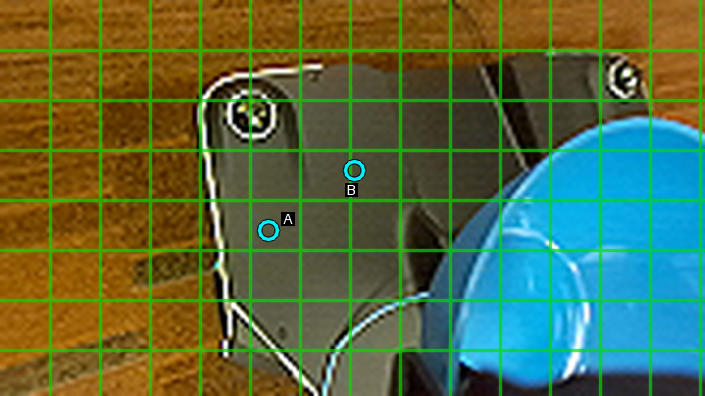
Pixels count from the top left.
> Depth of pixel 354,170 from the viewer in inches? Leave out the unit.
19.3
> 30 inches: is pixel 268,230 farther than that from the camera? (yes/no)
No.
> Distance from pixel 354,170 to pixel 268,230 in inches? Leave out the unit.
5.1
